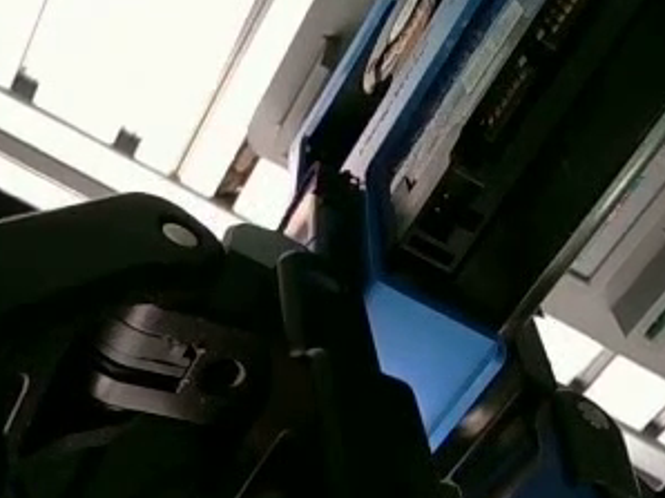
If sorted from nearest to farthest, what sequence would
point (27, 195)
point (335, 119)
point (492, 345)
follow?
point (492, 345) < point (335, 119) < point (27, 195)

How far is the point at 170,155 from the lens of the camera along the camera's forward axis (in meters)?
0.32

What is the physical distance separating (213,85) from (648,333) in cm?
17.4

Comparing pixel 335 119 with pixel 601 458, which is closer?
pixel 601 458

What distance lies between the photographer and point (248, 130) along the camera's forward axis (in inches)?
12.28

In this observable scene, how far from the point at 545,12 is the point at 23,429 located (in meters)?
0.09

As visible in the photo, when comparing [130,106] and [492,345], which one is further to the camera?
[130,106]

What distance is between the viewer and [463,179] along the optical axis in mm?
129

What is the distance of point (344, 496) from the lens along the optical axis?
0.08 m

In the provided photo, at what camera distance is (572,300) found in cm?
32.5

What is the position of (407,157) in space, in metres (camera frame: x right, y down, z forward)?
(0.012, -0.015, 0.147)

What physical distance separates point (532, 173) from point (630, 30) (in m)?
0.02

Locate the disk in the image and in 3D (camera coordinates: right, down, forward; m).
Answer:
[503,50], at (0.024, -0.028, 0.128)

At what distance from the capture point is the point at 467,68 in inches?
5.44

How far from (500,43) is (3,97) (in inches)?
9.15

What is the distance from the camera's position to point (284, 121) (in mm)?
305

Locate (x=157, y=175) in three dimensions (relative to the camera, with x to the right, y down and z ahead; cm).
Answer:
(-6.4, -2.6, 32.3)

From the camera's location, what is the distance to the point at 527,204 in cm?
12.7
